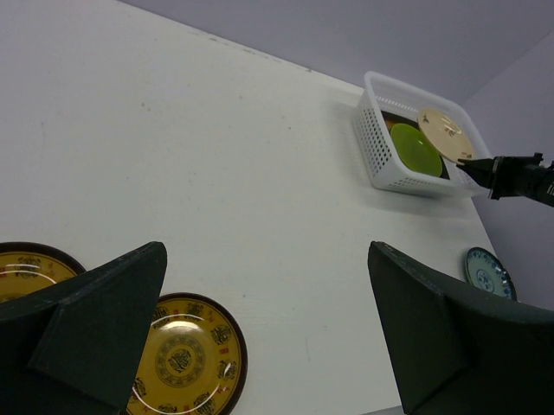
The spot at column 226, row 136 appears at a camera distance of 563 millimeters.
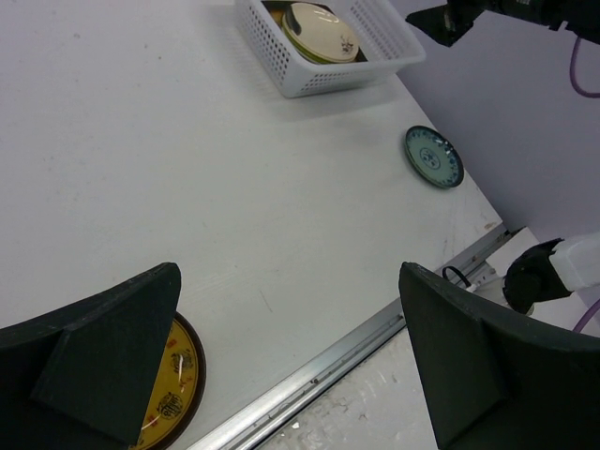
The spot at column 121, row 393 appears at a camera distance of 103 millimeters.
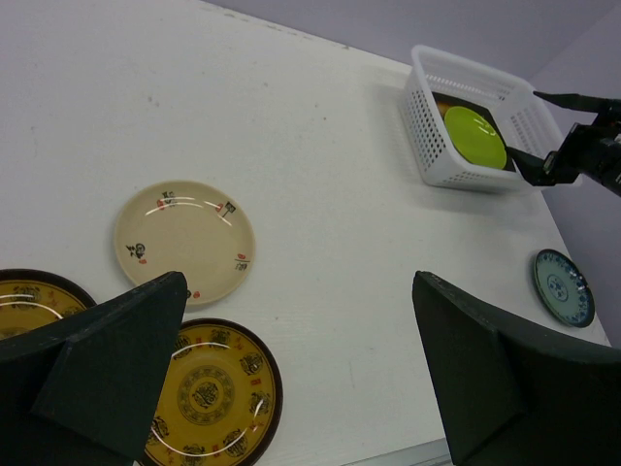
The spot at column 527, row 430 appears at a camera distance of 71 millimeters.
